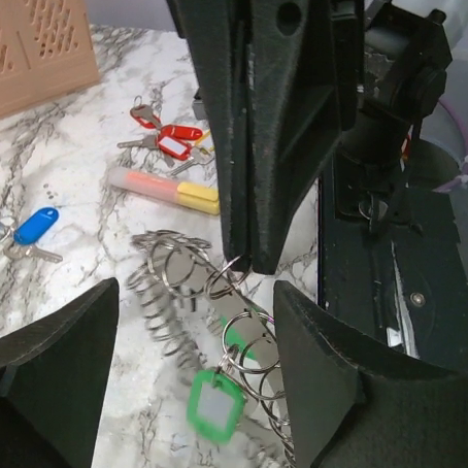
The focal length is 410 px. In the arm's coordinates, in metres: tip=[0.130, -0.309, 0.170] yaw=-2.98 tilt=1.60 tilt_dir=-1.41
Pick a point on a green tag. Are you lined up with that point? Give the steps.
Green tag: at (215, 427)
Where the gripper would land if lowered straight down: (202, 422)
Error right in the image ≈ 0.009 m
Error up in the image ≈ -0.003 m
Image right, in the arm's axes = (cos(yaw), sin(yaw)) = (cos(-2.98), sin(-2.98)) = (-0.987, -0.161)
Image up, in the arm's axes = (-sin(yaw), cos(yaw)) = (0.161, -0.987)
Move = error right * image right + error up * image up = 0.009 * (-0.987, -0.161) + (-0.003) * (0.161, -0.987) = (-0.009, 0.002) m
Target = tip + move = (0.130, -0.309) + (-0.009, 0.002) = (0.121, -0.307) m
Distance to move = sqrt((-0.009)^2 + 0.002^2) = 0.009 m
Lined up (within 0.02 m)? 0.009 < 0.02, so yes
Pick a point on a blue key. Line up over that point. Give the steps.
Blue key: at (41, 221)
Where the gripper would land if lowered straight down: (202, 422)
Error right in the image ≈ -0.151 m
Error up in the image ≈ 0.174 m
Image right, in the arm's axes = (cos(yaw), sin(yaw)) = (cos(-2.98), sin(-2.98)) = (-0.987, -0.161)
Image up, in the arm's axes = (-sin(yaw), cos(yaw)) = (0.161, -0.987)
Move = error right * image right + error up * image up = -0.151 * (-0.987, -0.161) + 0.174 * (0.161, -0.987) = (0.177, -0.147) m
Target = tip + move = (0.130, -0.309) + (0.177, -0.147) = (0.307, -0.456) m
Distance to move = sqrt(0.177^2 + (-0.147)^2) = 0.230 m
Lined up to begin with (within 0.02 m)? 0.230 >= 0.02, so no
